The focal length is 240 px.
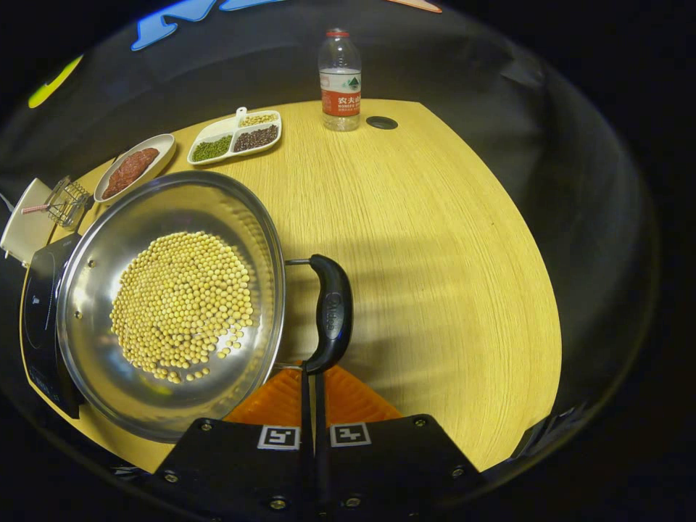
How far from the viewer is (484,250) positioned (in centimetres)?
22.6

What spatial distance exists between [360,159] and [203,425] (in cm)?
33.2

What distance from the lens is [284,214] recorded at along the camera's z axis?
23.6 cm

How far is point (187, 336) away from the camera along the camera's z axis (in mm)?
160

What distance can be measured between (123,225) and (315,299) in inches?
9.56

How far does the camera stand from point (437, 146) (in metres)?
0.315

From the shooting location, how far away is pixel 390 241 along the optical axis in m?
0.225

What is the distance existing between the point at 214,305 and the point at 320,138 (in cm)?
30.3

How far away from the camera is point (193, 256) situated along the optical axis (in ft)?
0.646

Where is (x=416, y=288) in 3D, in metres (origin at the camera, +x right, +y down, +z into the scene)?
(0.063, 0.028, 0.202)

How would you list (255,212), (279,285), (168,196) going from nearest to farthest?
(279,285), (255,212), (168,196)

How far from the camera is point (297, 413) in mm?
78

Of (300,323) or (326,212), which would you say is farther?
(326,212)

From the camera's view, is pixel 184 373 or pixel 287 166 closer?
pixel 184 373

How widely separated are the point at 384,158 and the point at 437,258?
0.570 ft

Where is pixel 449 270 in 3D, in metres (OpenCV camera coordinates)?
(0.100, 0.010, 0.212)

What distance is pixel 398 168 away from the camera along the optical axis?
279 millimetres

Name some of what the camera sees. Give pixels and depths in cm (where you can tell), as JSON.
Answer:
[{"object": "black induction cooktop", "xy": [39, 319]}, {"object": "steel pot", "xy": [172, 304], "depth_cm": 17.2}, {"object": "water bottle", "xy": [339, 80]}]
